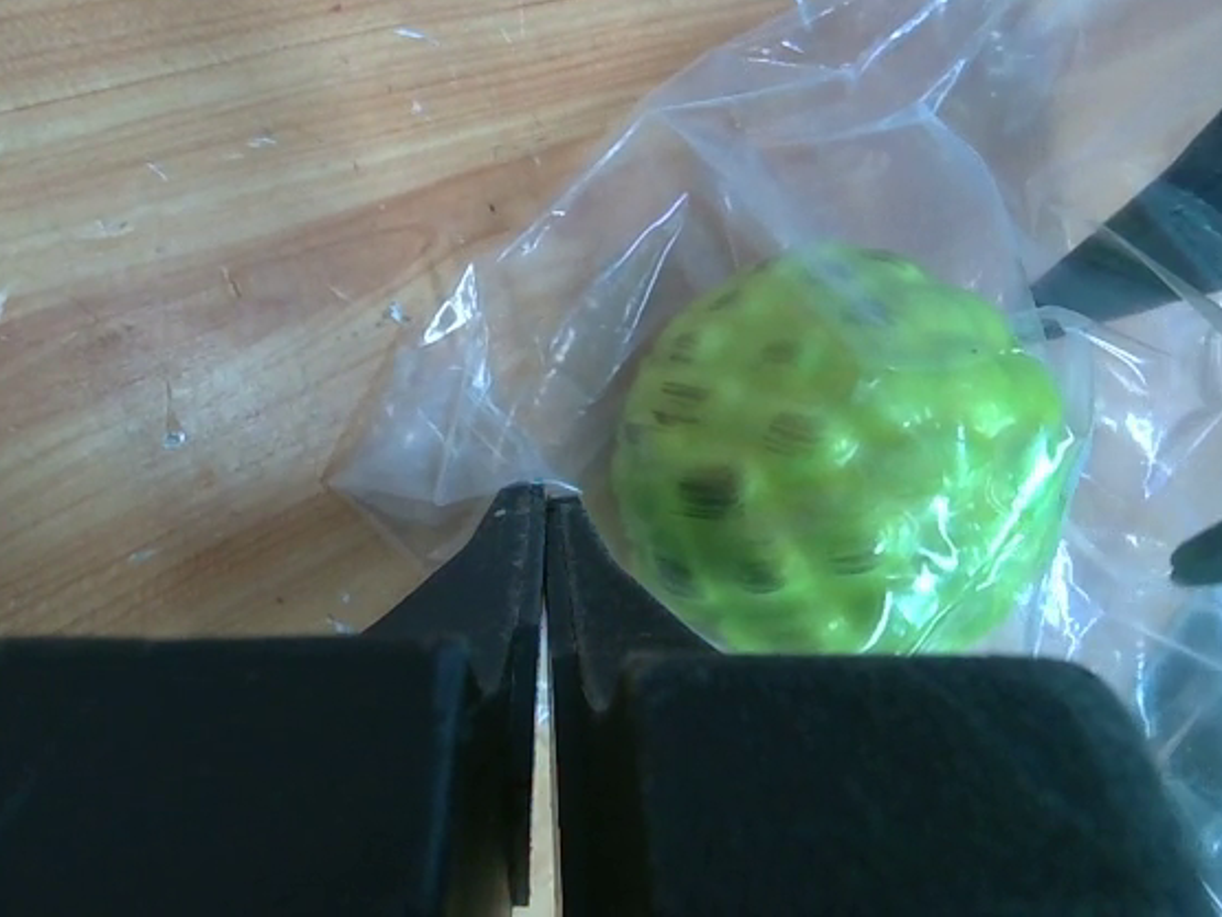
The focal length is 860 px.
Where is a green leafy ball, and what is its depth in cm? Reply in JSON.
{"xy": [845, 460], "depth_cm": 12.8}
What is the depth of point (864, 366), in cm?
13.3
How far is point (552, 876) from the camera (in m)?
0.07
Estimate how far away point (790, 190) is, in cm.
19.6
